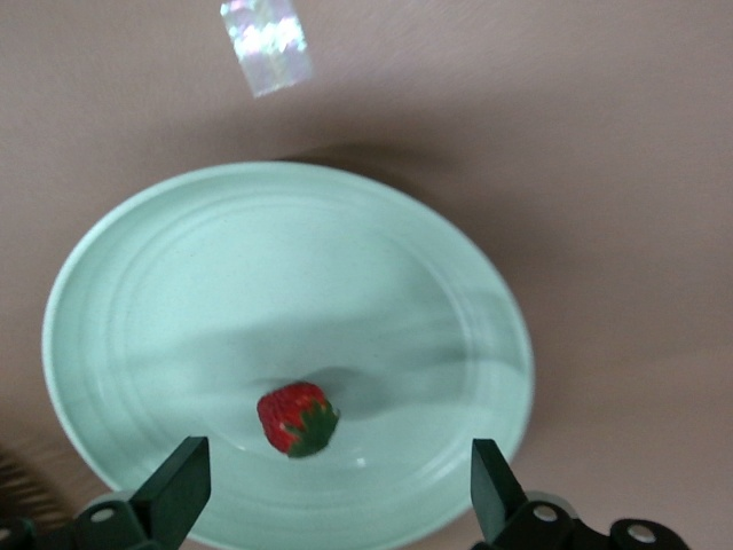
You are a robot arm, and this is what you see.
Depth estimate for the point at (x=89, y=510), please. Measure in cm. Just the number. -> 10.3
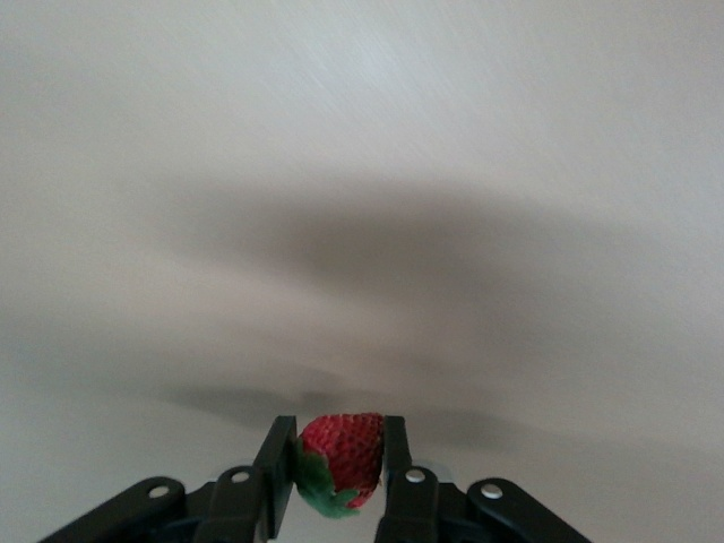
Depth estimate for the point at (x=10, y=319), please. Measure in cm. Just the number. -> 17.5
